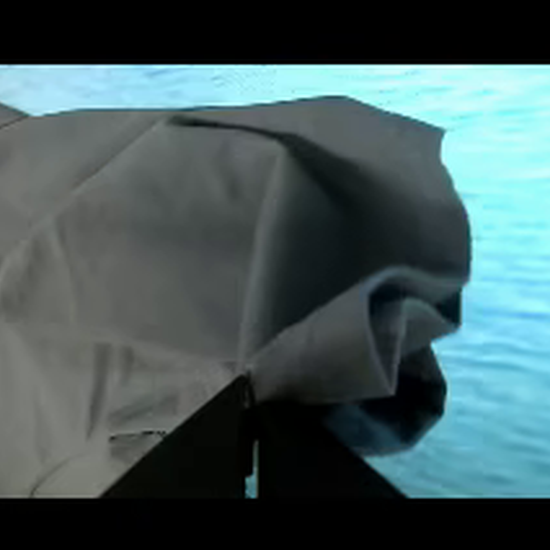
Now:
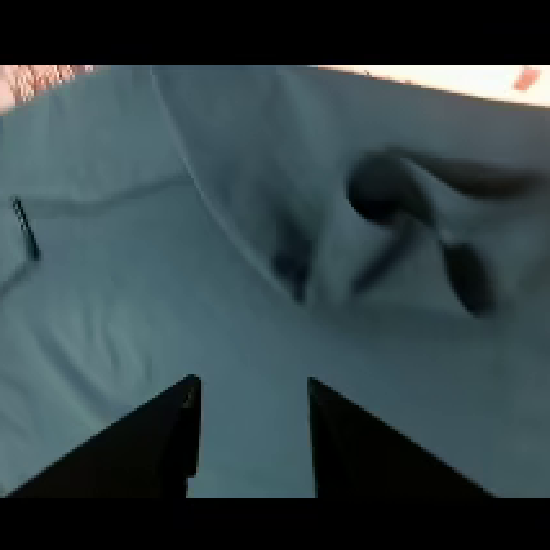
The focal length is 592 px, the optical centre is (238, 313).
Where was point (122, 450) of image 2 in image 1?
on the gripper
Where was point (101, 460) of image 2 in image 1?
on the gripper
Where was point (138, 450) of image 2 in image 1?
on the gripper
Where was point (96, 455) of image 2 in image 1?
on the gripper
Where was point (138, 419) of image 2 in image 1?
on the gripper
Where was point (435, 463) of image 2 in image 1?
on the gripper
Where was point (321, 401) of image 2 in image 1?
on the gripper
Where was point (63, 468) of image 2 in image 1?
on the gripper
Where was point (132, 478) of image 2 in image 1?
on the gripper
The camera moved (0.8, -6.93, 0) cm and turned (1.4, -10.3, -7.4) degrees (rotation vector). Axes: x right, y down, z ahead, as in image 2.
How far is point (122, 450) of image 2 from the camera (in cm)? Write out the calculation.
Same point in image 1: it moves with the camera, so can't triangulate
Depth by eye ≈ 13.5 cm
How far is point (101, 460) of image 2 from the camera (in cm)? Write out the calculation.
Same point in image 1: it moves with the camera, so can't triangulate
Depth by eye ≈ 13.0 cm
